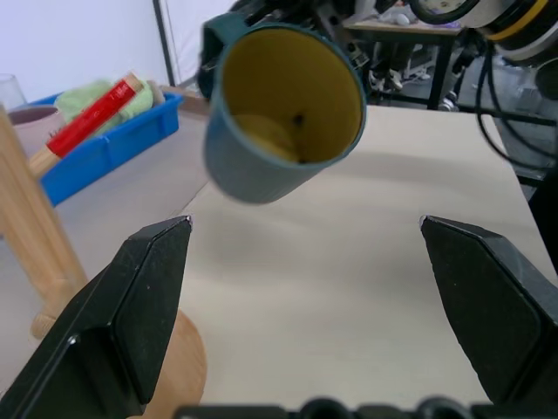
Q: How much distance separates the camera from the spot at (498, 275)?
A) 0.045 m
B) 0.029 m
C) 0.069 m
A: C)
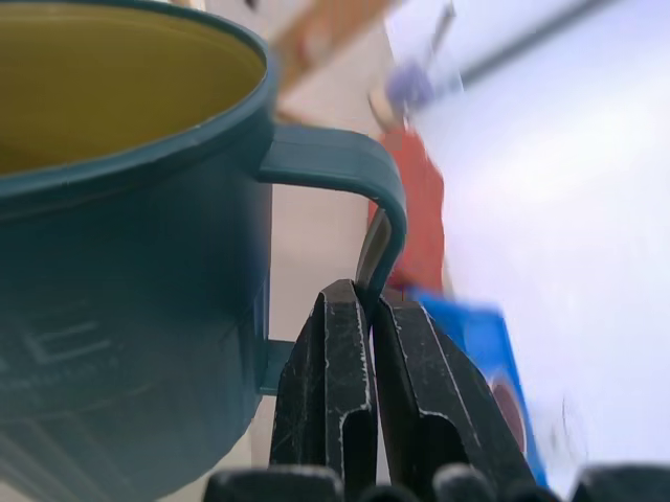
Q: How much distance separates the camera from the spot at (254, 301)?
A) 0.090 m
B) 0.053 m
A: A)
